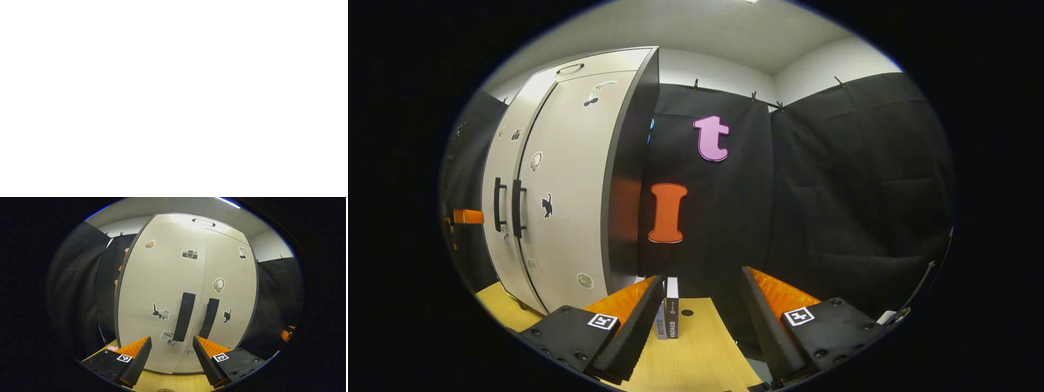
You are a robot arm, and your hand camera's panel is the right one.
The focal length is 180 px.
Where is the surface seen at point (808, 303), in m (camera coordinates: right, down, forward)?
(0.067, 0.070, 0.071)

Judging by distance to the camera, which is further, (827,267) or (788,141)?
(788,141)

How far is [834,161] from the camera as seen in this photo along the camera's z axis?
54.1 centimetres

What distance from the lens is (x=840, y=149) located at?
0.510m

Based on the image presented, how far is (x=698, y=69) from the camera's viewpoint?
0.999 m

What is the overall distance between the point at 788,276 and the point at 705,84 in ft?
4.704

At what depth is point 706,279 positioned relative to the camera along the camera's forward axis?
0.811 metres

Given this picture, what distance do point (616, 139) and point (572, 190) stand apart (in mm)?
147

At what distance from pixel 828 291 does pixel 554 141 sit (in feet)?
3.557

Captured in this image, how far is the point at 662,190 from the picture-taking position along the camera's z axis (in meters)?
0.748

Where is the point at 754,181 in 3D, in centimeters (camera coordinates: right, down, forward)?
(29.5, -10.8, 84.3)

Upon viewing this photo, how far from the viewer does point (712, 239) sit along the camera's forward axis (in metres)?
0.812

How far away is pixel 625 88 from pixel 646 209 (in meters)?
0.571

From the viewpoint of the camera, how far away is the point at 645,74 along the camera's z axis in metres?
0.326

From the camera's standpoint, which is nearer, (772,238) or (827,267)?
(827,267)

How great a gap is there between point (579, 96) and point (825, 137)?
2.982 ft

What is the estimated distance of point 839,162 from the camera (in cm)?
52.3

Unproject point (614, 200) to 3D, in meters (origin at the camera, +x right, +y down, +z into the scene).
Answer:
(-0.169, 0.001, 0.331)

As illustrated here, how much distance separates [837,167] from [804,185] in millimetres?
197

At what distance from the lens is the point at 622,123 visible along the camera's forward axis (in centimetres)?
29.6

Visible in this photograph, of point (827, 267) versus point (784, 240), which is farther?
point (784, 240)
